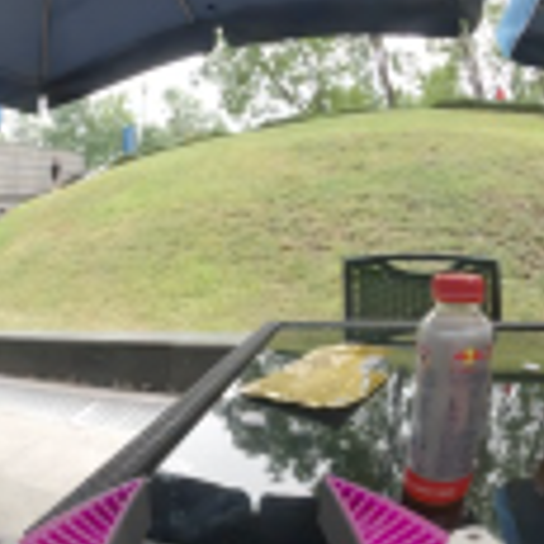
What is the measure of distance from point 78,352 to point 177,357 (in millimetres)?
779

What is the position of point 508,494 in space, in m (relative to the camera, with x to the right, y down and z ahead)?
(0.210, 0.177, 0.269)

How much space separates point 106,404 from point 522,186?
4.444m

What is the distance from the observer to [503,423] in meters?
0.399

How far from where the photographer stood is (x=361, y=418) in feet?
1.494

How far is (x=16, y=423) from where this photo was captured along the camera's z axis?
1966mm

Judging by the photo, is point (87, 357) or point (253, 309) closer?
point (87, 357)

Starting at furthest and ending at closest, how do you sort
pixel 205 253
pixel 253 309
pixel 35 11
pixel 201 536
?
1. pixel 205 253
2. pixel 253 309
3. pixel 35 11
4. pixel 201 536

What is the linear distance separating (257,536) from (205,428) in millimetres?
203

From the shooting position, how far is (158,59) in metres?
1.985

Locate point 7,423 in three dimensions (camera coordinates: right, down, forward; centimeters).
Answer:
(-156.0, 86.9, 196.8)

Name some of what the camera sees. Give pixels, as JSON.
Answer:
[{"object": "clear plastic bottle", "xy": [447, 404]}, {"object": "dark glass patio table", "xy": [286, 503]}]

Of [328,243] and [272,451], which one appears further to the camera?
[328,243]

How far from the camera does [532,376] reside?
1.746 feet

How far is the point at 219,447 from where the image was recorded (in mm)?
405

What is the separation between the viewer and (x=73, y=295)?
396.9 cm

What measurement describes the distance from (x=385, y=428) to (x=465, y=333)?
0.204 metres

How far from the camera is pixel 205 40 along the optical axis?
188.7 cm
